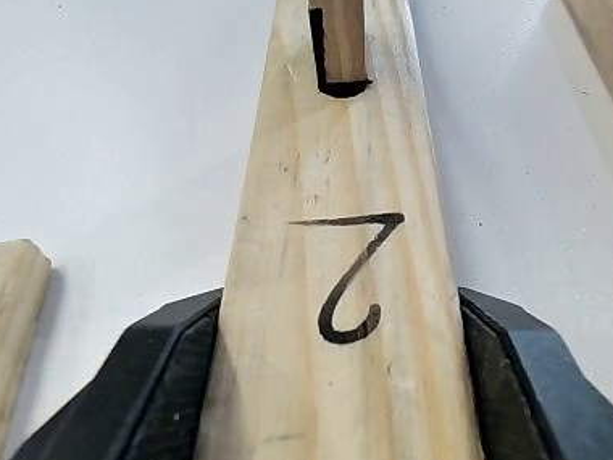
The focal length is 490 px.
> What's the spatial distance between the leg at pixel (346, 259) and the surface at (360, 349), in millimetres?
19
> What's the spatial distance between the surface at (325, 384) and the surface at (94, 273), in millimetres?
66
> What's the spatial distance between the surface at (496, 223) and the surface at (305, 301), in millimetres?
50
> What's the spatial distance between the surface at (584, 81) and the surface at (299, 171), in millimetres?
88
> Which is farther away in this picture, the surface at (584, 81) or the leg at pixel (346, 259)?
surface at (584, 81)
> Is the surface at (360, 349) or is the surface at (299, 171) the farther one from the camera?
surface at (299, 171)
